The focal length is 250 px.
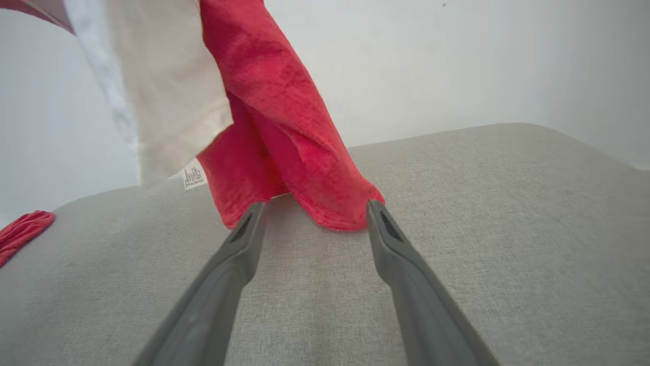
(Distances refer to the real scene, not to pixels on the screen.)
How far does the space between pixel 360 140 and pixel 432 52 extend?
0.248 meters

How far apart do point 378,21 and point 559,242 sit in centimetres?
52.2

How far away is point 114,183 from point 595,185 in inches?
42.18

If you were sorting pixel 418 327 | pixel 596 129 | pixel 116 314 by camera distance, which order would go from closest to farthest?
pixel 418 327 < pixel 116 314 < pixel 596 129

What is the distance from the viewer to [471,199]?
0.274m

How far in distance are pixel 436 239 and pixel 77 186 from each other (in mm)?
1044

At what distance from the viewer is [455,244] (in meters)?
0.228

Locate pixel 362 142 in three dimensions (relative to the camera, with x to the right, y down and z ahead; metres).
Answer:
(0.096, -0.158, 0.656)

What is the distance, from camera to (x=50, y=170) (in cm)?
73.0

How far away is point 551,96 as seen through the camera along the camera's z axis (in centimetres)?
57.6

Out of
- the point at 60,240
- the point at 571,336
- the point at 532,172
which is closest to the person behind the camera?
the point at 571,336

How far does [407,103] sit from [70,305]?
687 millimetres

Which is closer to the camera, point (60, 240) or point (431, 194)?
point (431, 194)

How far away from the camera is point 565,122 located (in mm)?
607

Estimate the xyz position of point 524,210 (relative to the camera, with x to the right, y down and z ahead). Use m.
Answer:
(0.202, 0.009, 0.247)

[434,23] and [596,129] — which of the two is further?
[596,129]

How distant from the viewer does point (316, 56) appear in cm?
55.2

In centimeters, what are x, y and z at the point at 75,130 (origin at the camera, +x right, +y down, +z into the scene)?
(-69.9, -19.9, 65.9)

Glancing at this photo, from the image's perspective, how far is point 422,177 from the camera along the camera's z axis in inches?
12.81

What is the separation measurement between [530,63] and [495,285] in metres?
0.614

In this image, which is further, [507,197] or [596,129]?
[596,129]

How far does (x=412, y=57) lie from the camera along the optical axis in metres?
0.547

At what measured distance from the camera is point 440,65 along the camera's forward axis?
21.75 inches
